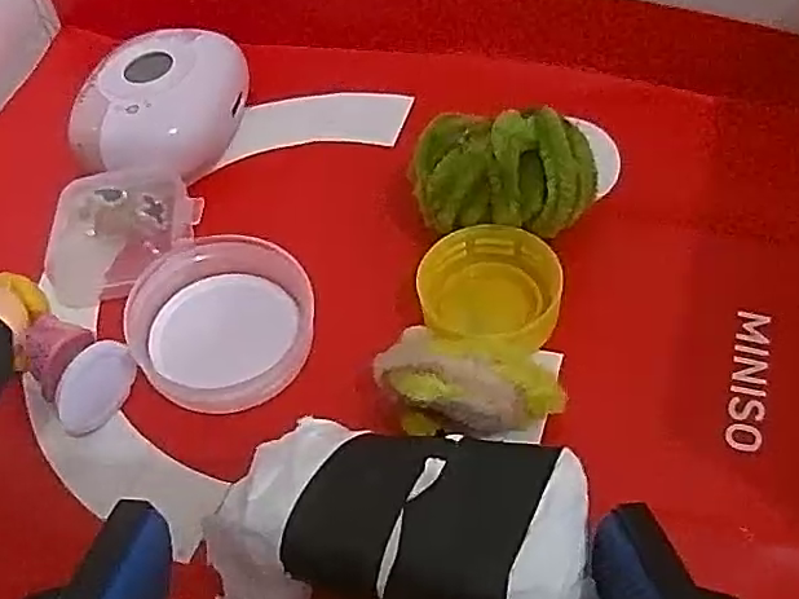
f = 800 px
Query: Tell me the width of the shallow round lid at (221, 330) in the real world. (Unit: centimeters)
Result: 3.5 centimeters
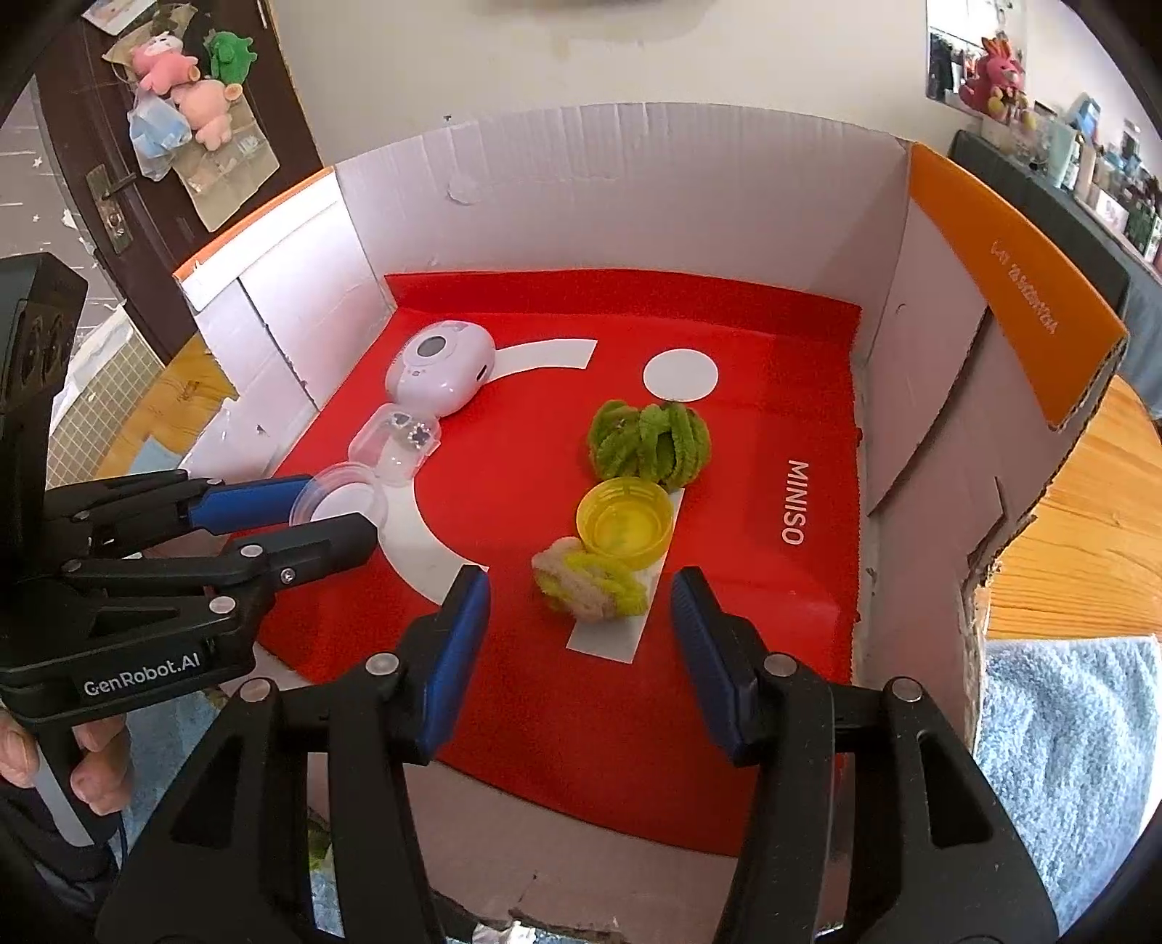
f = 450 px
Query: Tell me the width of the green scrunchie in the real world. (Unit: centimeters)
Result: 2.4 centimeters
